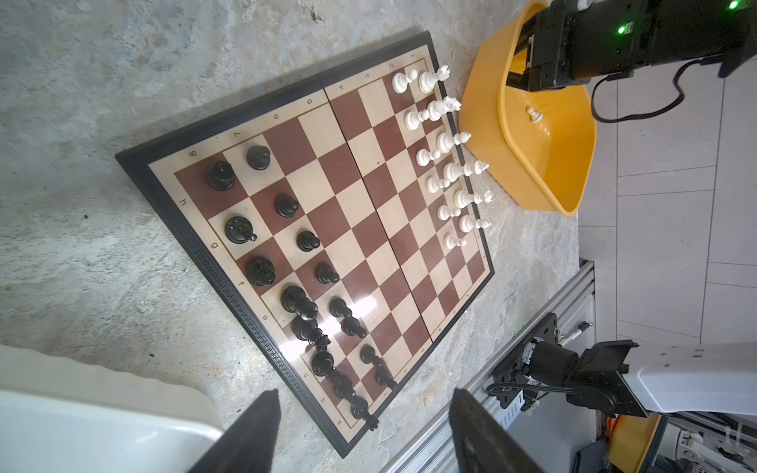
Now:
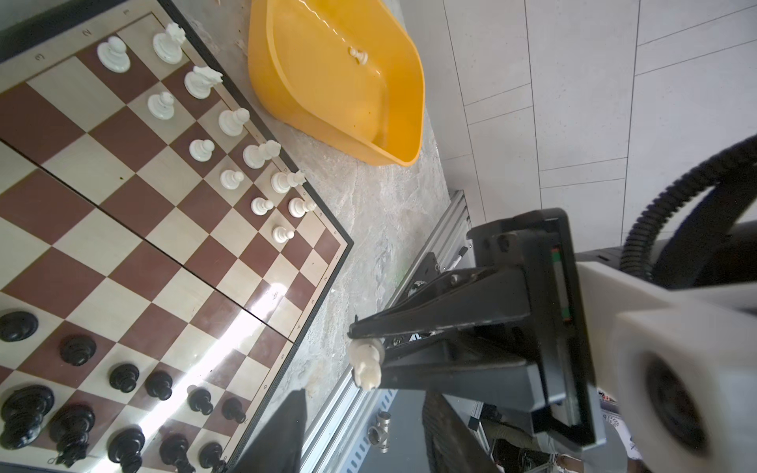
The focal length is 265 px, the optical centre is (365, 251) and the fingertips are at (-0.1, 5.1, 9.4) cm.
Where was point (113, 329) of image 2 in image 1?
[342, 268]
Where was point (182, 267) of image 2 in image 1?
[388, 240]
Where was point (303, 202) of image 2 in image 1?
[472, 220]
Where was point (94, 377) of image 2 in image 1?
[323, 298]
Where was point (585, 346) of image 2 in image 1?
out of view
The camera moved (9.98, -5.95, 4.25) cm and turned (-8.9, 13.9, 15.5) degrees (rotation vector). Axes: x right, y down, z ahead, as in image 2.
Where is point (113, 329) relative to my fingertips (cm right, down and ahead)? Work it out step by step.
In image 1: (342, 268)
Lens distortion: small
Without the rotation = (342, 268) rotated by (8.9, -13.9, -15.5) degrees = (275, 242)
Disparity in x = 275 - 113 = 162 px
Pixels from centre = 275 - 365 = -90 px
Depth = (focal length · move right - pixels from centre · move ahead) / disparity = (265 · 9.98 - (-90) · 4.25) / 162 = (2644.7 - (-382.5)) / 162 = 3027.2 / 162 = 18.7 cm
Right of the camera ≈ -17.9 cm
Down from the camera ≈ 5.1 cm
From the fingertips = (right, down, depth) - fingertips = (-17.9, 5.1, 18.7) - (-0.1, 5.1, 9.4) = (-17.8, 0.0, 9.3) cm
Between the fingers? no
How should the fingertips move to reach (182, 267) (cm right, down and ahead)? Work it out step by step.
In image 1: (388, 240)
Lens distortion: small
Without the rotation = (388, 240) rotated by (8.9, -13.9, -15.5) degrees = (314, 201)
Disparity in x = 314 - 182 = 132 px
Pixels from centre = 314 - 365 = -51 px
Depth = (focal length · move right - pixels from centre · move ahead) / disparity = (265 · 9.98 - (-51) · 4.25) / 132 = (2644.7 - (-216.75)) / 132 = 2861.45 / 132 = 21.7 cm
Right of the camera ≈ -15.0 cm
Down from the camera ≈ 1.1 cm
From the fingertips = (right, down, depth) - fingertips = (-15.0, 1.1, 21.7) - (-0.1, 5.1, 9.4) = (-14.9, -4.0, 12.3) cm
Between the fingers? no
